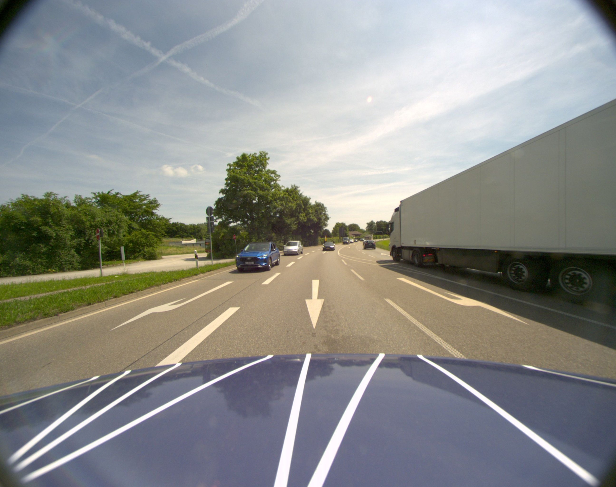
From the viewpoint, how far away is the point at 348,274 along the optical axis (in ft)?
34.1

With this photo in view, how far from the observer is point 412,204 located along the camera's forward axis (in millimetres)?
12073

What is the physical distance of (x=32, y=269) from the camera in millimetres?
14537

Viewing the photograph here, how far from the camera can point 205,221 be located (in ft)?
43.6

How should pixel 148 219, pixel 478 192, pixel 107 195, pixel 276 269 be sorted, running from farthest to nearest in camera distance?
1. pixel 148 219
2. pixel 107 195
3. pixel 276 269
4. pixel 478 192

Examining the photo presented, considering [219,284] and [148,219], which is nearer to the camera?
[219,284]

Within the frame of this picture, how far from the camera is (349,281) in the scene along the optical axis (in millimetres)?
8564

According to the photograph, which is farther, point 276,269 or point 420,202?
point 276,269

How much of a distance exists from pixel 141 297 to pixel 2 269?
15386 mm

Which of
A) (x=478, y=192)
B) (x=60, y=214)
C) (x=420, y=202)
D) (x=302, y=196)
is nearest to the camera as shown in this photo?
(x=478, y=192)

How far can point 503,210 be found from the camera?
20.7 ft

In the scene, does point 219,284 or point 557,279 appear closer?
point 557,279

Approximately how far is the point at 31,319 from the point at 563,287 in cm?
1178

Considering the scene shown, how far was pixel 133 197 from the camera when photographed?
103 ft

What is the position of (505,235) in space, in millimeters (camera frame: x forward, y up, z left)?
(6226, 304, -5660)

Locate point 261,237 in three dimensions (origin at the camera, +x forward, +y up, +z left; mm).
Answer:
(29657, 1193, 6543)

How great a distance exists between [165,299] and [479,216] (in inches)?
417

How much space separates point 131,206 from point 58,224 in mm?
14967

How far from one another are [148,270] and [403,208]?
63.2 ft

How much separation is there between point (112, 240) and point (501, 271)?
90.6 ft

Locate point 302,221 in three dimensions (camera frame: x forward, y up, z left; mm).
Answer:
(43168, 4840, 1398)

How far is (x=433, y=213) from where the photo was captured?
32.6 ft

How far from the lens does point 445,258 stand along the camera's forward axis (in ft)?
33.9
